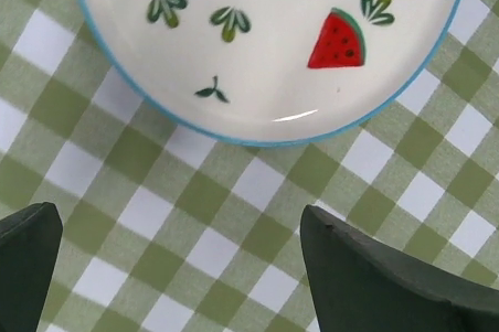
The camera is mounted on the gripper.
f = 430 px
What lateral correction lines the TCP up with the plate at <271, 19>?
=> It comes to 0.045 meters to the right.
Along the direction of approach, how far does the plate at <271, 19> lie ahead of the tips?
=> Around 0.124 meters forward.
